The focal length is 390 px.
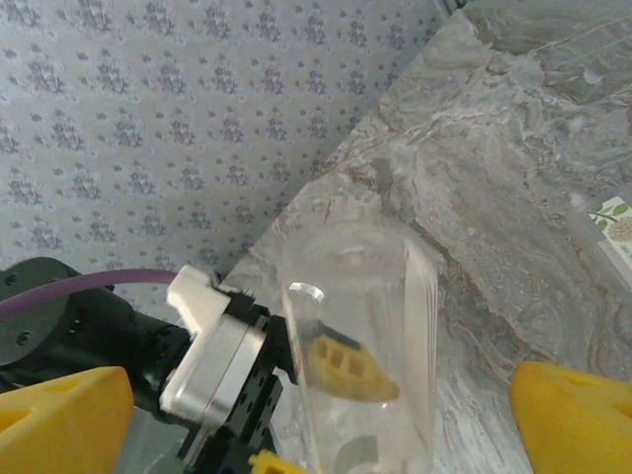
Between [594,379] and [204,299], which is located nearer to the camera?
[594,379]

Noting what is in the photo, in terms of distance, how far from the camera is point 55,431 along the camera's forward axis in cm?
6.8

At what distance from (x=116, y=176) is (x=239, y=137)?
22.3 cm

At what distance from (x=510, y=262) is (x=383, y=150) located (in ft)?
1.007

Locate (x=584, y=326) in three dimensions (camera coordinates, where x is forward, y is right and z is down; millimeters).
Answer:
(345, 241, 80)

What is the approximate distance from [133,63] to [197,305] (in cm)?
55.6

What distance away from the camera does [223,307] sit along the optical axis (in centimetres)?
18.0

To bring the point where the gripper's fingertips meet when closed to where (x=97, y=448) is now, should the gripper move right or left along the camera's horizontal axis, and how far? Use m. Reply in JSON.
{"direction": "left", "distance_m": 0.048}

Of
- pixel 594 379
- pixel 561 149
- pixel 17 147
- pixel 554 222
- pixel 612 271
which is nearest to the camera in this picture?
pixel 594 379

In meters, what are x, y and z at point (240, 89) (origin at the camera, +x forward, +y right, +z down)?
(0.675, -0.135, -0.260)

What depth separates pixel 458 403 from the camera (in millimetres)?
381

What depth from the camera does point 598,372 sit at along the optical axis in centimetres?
32.2

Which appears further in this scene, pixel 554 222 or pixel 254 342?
pixel 554 222

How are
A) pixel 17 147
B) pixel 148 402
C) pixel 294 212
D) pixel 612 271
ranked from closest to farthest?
pixel 148 402
pixel 612 271
pixel 17 147
pixel 294 212

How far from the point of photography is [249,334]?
0.177 metres

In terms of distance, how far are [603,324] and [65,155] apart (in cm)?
73.5

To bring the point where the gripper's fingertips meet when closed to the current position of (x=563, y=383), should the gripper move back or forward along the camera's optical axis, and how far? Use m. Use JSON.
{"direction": "back", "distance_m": 0.017}

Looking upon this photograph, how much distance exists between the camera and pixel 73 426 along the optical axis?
73mm

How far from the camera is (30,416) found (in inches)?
2.66

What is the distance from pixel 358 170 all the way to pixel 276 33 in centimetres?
27.4

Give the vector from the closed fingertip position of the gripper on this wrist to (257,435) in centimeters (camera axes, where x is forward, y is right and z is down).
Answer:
(14.9, -3.9, 9.0)

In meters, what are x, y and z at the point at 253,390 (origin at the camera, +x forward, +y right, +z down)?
(0.220, -0.037, 0.088)

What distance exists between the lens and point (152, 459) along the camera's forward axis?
24.89 inches

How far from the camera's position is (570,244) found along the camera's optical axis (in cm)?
38.5

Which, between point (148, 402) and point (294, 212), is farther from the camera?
point (294, 212)

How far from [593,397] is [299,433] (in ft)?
1.550

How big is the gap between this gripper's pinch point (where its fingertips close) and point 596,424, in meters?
0.055
